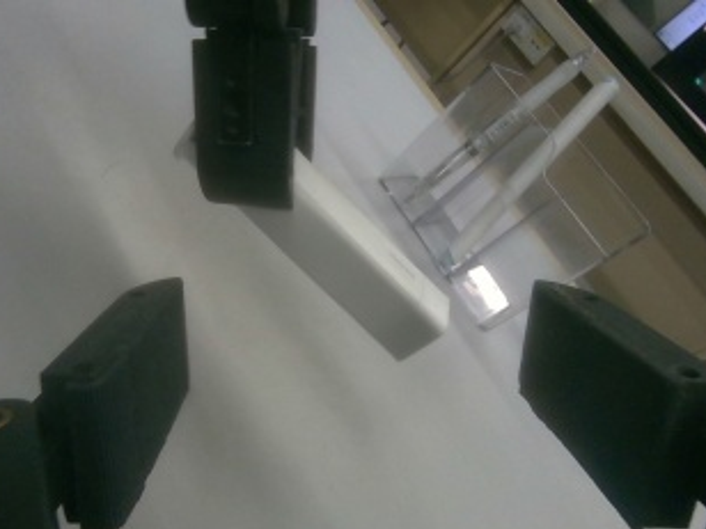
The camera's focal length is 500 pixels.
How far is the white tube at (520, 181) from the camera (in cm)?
29.5
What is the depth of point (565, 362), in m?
0.087
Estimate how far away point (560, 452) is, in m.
0.293
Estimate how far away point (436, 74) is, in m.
1.754
